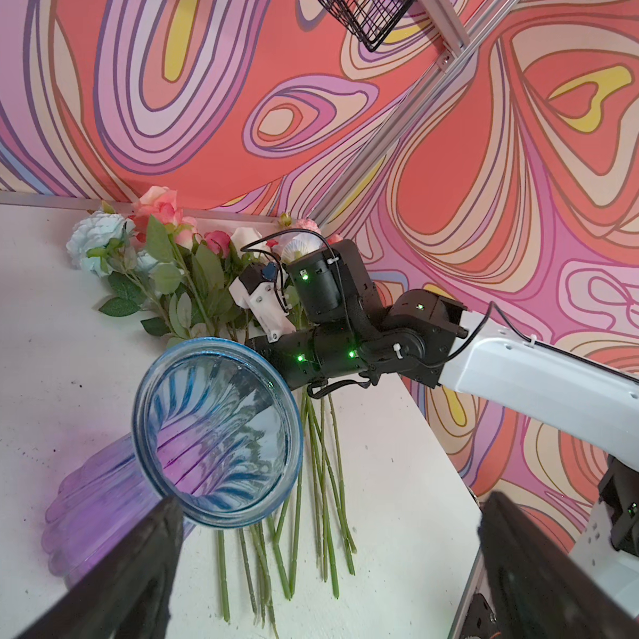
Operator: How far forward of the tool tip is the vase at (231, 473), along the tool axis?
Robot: approximately 3.8 in
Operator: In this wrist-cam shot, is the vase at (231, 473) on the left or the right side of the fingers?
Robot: left
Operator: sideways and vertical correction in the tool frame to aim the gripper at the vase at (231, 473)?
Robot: 2.3 in left; 3.8 in down
